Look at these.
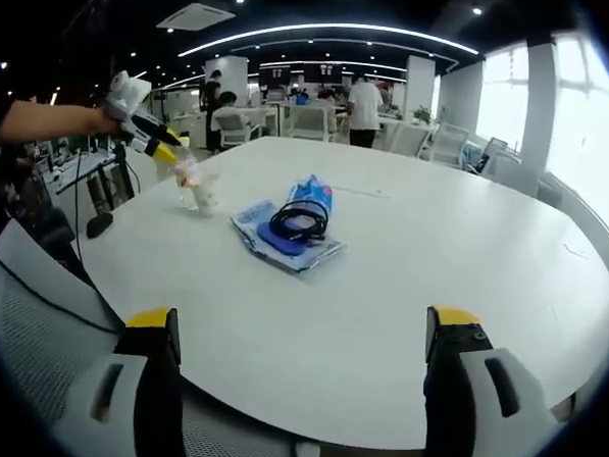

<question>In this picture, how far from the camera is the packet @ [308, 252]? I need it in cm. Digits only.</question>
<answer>36.8</answer>
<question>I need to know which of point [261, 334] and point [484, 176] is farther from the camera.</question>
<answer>point [484, 176]</answer>
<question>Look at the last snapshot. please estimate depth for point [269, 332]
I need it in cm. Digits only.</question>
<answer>24.7</answer>
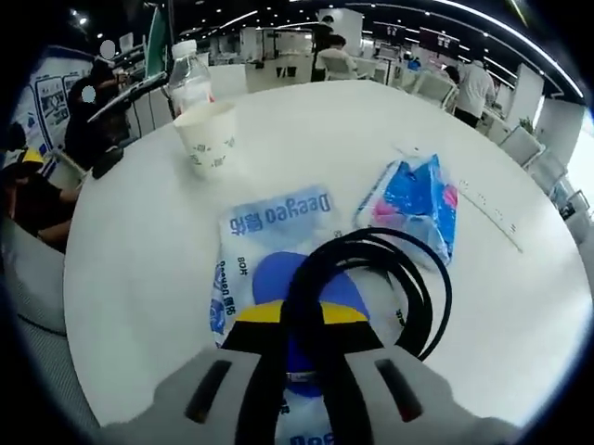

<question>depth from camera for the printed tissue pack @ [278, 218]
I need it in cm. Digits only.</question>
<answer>16.5</answer>
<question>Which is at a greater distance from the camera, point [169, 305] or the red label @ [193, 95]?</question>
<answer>red label @ [193, 95]</answer>
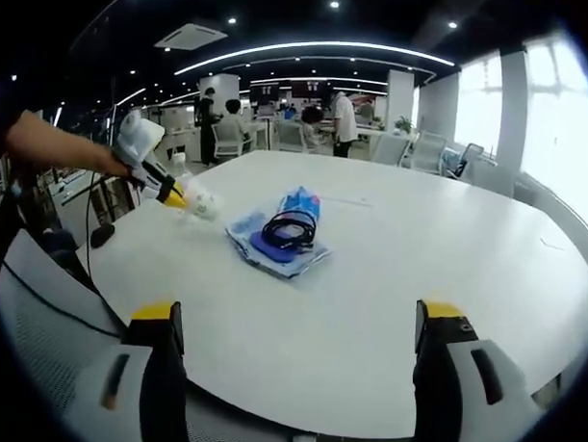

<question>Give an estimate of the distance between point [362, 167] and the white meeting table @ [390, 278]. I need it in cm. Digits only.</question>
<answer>75.3</answer>
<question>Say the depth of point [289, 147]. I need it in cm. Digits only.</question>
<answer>245.0</answer>
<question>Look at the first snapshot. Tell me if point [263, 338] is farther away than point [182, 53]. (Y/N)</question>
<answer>N</answer>
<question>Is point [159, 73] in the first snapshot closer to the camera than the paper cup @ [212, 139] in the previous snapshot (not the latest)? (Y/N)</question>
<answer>N</answer>
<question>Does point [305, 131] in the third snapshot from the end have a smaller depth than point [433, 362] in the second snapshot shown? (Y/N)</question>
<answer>N</answer>
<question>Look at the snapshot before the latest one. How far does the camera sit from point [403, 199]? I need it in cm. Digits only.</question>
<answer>18.7</answer>
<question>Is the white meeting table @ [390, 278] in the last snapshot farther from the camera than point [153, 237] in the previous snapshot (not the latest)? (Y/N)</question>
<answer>Y</answer>
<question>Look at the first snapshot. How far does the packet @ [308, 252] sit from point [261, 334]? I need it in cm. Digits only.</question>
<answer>16.6</answer>
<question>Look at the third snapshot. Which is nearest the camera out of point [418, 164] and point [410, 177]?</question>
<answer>point [410, 177]</answer>
